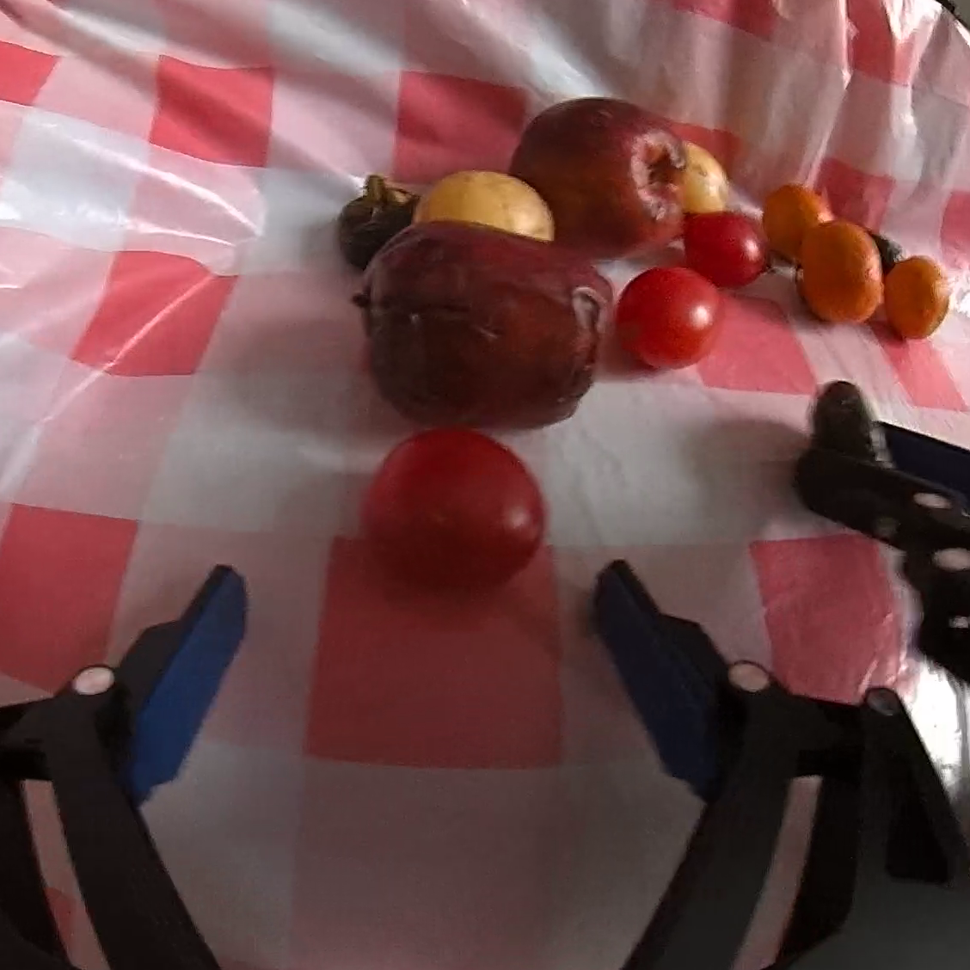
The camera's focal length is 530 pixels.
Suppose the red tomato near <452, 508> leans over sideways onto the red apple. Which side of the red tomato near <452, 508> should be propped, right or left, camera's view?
Right.

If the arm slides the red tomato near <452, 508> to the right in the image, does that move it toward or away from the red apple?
Toward.

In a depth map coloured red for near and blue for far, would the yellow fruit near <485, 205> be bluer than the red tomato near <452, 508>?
Yes.

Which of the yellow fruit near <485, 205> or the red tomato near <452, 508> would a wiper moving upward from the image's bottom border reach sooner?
The red tomato.

